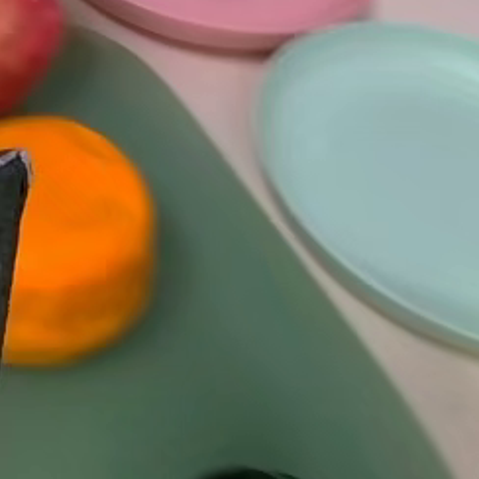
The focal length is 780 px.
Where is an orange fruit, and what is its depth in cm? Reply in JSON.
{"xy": [85, 244], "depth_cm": 21.6}
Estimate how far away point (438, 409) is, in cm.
26.2
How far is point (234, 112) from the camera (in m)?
0.353
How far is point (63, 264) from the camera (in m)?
0.210
